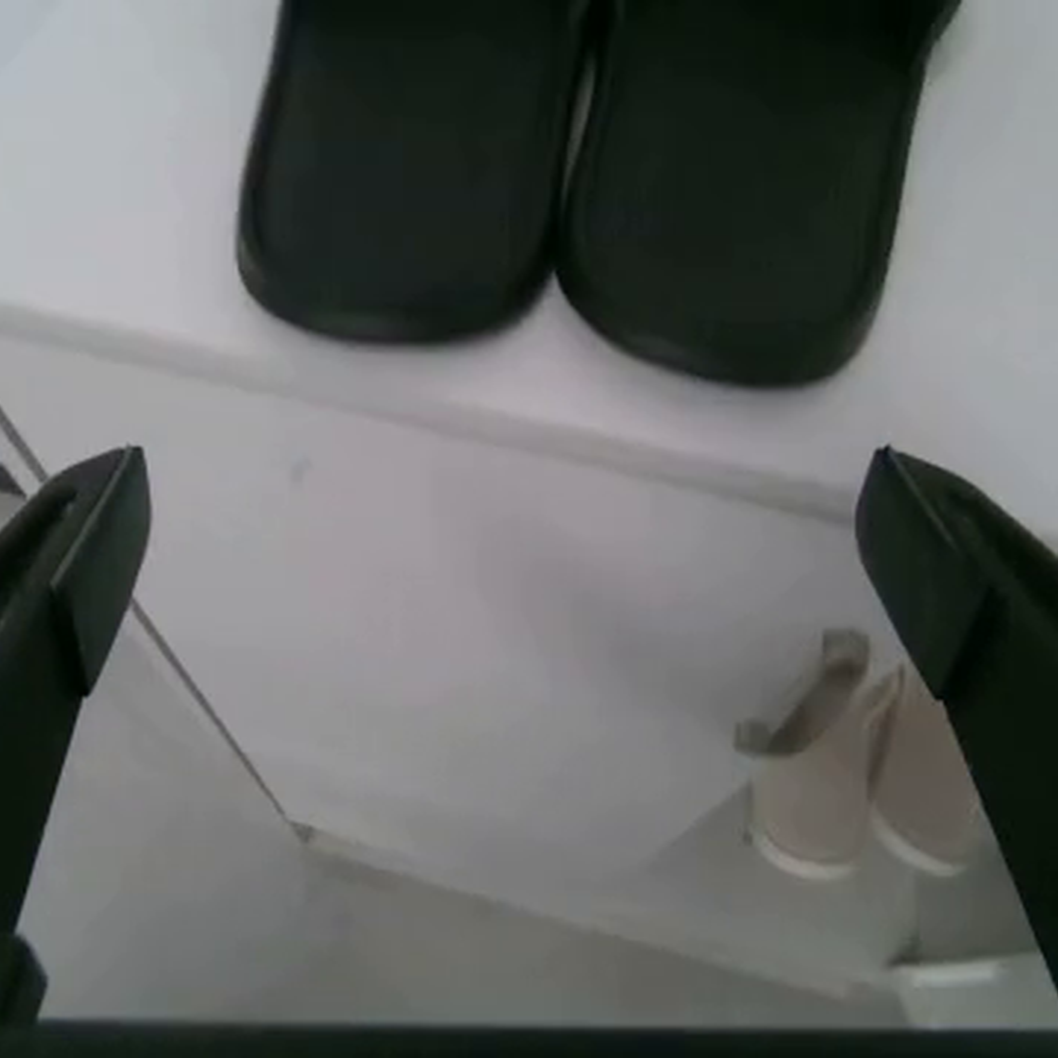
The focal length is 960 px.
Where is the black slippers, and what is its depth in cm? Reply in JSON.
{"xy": [404, 163], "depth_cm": 24.3}
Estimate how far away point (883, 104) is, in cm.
24.0
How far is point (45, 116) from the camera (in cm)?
28.6
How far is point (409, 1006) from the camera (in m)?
0.741
